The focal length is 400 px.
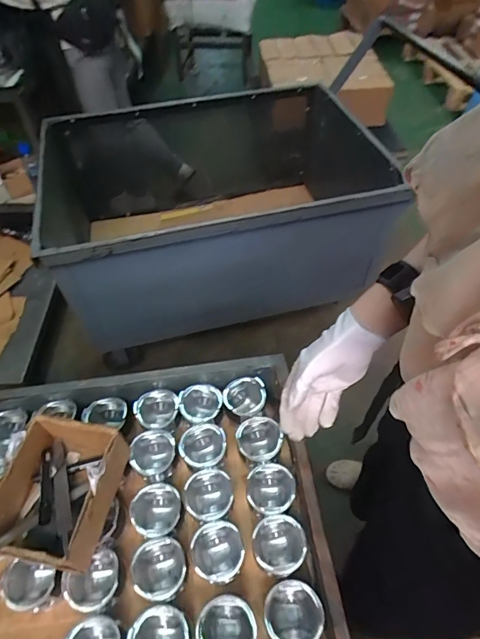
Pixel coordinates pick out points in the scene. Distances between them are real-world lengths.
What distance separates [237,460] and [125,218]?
126.7 centimetres

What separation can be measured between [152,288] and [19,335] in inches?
26.63

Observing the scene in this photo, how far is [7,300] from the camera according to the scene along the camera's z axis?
5.088ft

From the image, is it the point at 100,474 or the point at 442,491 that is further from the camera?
the point at 100,474

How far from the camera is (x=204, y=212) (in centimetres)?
181.9

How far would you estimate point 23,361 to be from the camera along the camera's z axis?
1.504 meters

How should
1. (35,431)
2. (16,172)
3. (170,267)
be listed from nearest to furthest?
(35,431), (170,267), (16,172)

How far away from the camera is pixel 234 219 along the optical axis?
3.545ft

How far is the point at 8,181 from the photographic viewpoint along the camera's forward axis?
1574mm

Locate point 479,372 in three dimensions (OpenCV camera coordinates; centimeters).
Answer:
(14.9, 3.3, 25.1)

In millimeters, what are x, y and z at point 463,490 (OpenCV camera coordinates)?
(168, 128, 303)

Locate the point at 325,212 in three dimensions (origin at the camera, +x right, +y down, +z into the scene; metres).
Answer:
(0.244, -0.307, 1.158)

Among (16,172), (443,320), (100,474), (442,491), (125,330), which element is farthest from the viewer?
(16,172)

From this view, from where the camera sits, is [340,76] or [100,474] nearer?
[100,474]

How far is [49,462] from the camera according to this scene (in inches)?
26.18

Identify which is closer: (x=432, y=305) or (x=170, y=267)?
(x=432, y=305)

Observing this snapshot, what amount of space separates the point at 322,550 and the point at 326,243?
896mm

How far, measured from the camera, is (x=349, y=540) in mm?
1092

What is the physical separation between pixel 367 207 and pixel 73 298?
90.4cm

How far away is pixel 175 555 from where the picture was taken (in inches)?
26.13

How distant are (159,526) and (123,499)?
0.396 ft

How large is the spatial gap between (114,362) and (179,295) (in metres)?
0.402

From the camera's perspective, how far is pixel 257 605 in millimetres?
646
